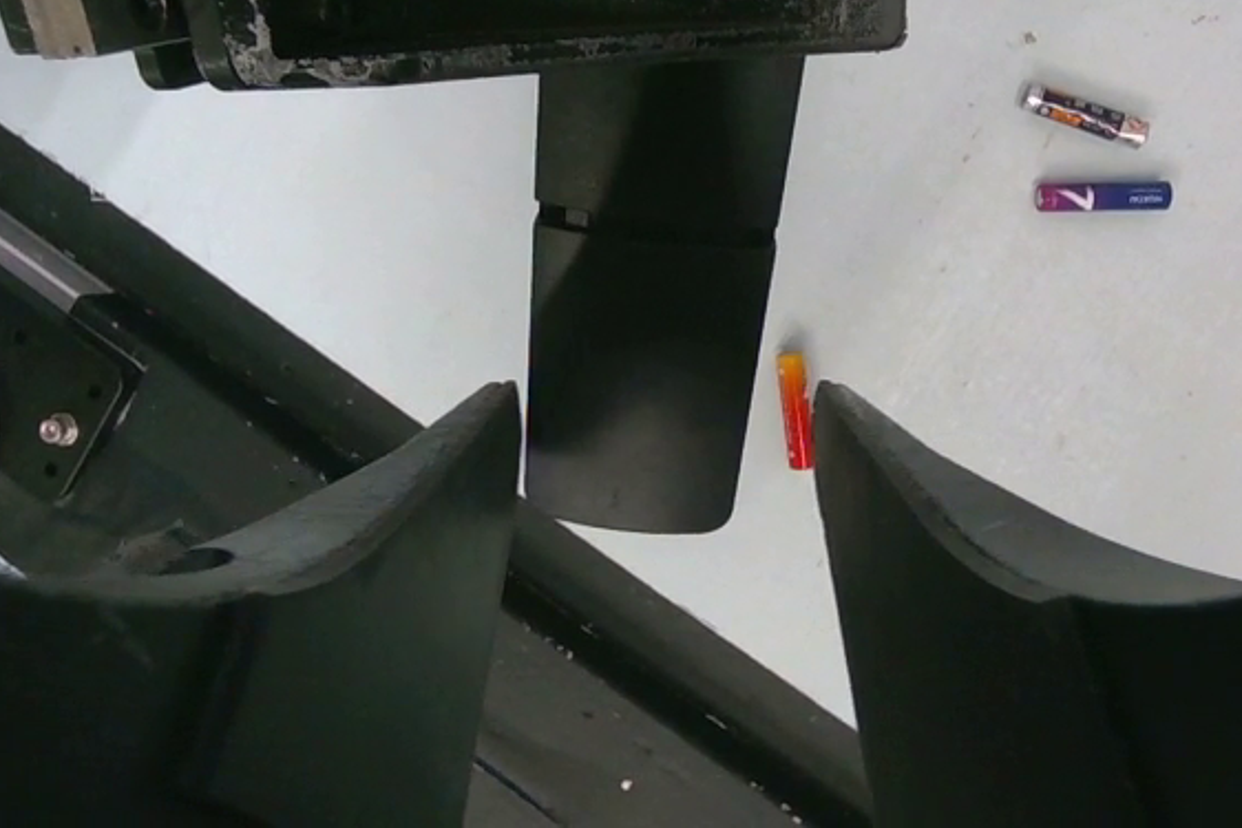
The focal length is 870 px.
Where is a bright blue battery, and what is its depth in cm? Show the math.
Location: (1050, 197)
Edges: (1037, 196), (1172, 196)
Size in pixels = 1172 − 1037 = 135 px
True size ≈ 4.5 cm
Depth = focal length × true size / size in pixels = 870 × 4.5 / 135 = 29.0 cm
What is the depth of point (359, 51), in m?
0.104
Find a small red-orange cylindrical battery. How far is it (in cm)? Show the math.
Location: (796, 402)
Edges: (789, 353), (804, 469)
Size in pixels = √((804 − 789)² + (469 − 353)²) = 117 px
True size ≈ 4.4 cm
Depth = focal length × true size / size in pixels = 870 × 4.4 / 117 = 32.7 cm
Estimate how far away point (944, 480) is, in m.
0.098
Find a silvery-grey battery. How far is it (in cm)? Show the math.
Location: (1075, 111)
Edges: (1022, 95), (1148, 136)
Size in pixels = √((1148 − 1022)² + (136 − 95)²) = 133 px
True size ≈ 4.5 cm
Depth = focal length × true size / size in pixels = 870 × 4.5 / 133 = 29.4 cm
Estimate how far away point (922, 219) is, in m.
0.317
